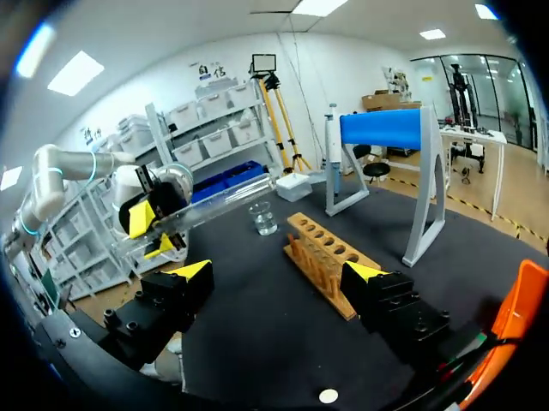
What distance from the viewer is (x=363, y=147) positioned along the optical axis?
70.19 inches

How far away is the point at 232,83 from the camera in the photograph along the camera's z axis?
2014 millimetres

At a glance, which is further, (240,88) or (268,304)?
(240,88)

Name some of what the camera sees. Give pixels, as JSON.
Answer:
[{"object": "tube", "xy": [219, 205]}, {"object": "rack", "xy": [326, 258]}, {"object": "small beaker", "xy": [263, 218]}]

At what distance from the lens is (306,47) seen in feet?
7.12

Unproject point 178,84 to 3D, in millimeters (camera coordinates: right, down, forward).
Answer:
(-1310, -1527, 1759)

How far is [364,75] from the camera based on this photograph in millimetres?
2667

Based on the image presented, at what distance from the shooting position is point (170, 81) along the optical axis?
66.89 inches

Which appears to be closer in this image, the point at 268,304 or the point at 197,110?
the point at 268,304

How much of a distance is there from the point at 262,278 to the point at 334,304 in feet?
0.58

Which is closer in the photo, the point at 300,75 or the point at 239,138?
the point at 239,138

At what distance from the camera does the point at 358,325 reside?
20.8cm

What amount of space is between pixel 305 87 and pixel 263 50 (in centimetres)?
89.3

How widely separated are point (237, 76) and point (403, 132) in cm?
248.6

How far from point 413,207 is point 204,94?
2473 mm

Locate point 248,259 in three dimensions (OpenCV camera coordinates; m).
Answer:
(-0.078, 0.157, 0.452)

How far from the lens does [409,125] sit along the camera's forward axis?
22.2 cm

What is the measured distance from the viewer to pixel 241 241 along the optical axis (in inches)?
21.43
